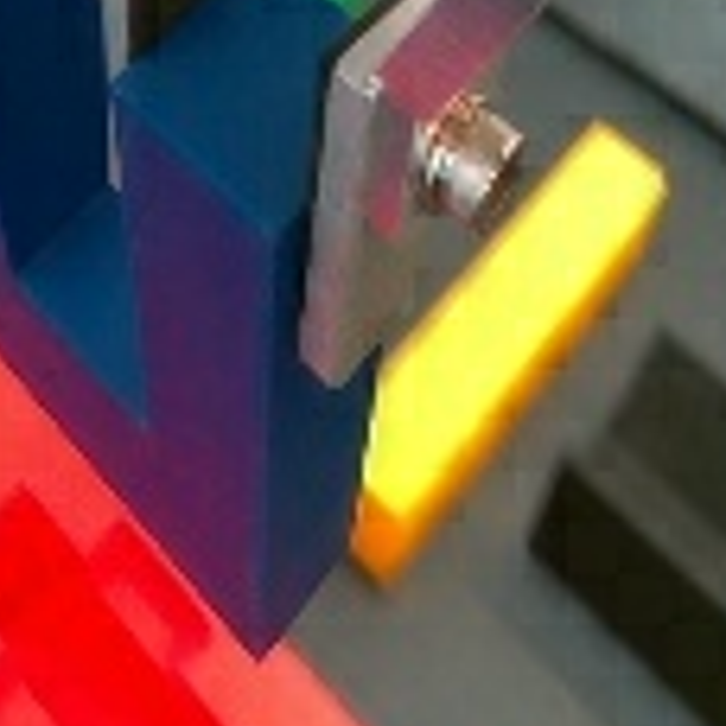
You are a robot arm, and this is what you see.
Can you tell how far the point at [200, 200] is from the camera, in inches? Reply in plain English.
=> Seen from the camera, the point at [200, 200] lies at a depth of 5.2 inches.
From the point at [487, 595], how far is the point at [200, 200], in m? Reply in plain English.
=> Between the point at [487, 595] and the point at [200, 200], the distance is 0.295 meters.
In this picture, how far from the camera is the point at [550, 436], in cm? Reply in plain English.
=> The range from the camera to the point at [550, 436] is 45.1 centimeters.
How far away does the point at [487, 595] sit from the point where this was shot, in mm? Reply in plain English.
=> From where the picture was taken, the point at [487, 595] is about 406 millimeters away.
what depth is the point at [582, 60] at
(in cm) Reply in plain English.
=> The estimated depth of the point at [582, 60] from the camera is 58.5 centimeters.
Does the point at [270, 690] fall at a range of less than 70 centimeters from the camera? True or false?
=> true
